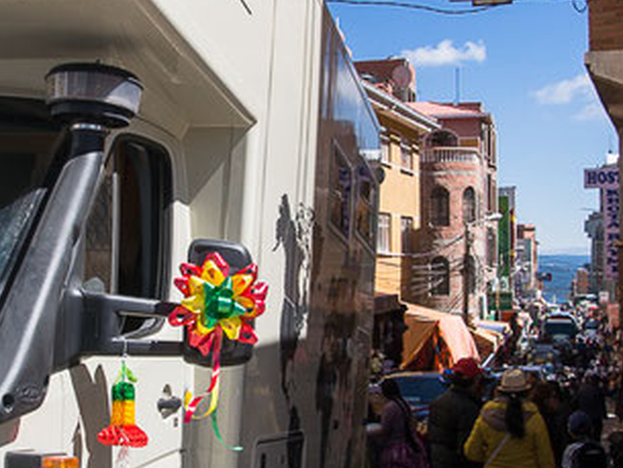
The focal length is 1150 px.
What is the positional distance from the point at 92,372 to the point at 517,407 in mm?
4989

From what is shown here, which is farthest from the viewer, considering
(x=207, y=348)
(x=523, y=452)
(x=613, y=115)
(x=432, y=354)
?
(x=432, y=354)

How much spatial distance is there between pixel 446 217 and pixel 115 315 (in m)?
53.5

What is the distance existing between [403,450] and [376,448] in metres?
0.25

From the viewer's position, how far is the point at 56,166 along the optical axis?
3.40 metres

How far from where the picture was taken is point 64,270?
314 cm

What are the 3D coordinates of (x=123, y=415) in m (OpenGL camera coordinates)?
(-0.57, -0.55, -3.44)

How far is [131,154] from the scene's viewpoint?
13.0ft

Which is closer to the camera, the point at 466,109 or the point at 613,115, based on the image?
the point at 613,115

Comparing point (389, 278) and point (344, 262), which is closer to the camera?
point (344, 262)

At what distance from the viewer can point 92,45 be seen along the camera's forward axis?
3.50 meters

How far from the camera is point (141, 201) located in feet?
13.3

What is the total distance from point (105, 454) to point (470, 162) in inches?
2139

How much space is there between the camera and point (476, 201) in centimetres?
5820

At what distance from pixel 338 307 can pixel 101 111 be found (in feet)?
11.4

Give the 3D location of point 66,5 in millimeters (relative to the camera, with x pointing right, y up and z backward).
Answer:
(-690, 644, -3207)

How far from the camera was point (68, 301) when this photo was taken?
3148 millimetres

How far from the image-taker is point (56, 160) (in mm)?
3420

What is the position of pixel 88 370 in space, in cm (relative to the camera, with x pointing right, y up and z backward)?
(-68, -42, -345)

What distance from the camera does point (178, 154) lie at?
434 cm

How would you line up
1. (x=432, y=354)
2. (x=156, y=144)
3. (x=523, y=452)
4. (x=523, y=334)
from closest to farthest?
(x=156, y=144)
(x=523, y=452)
(x=432, y=354)
(x=523, y=334)

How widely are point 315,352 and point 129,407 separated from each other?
256cm

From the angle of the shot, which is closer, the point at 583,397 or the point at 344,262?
the point at 344,262
